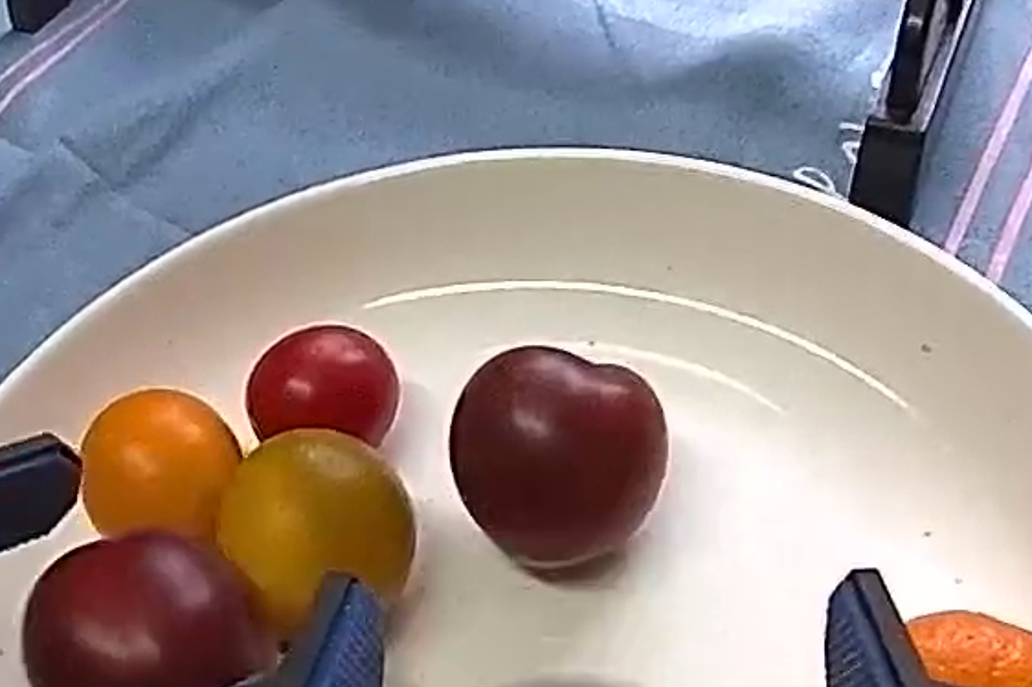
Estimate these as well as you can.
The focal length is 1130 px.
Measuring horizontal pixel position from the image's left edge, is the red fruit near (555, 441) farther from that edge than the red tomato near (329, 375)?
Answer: yes
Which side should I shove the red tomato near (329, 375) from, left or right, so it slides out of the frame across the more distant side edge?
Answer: left
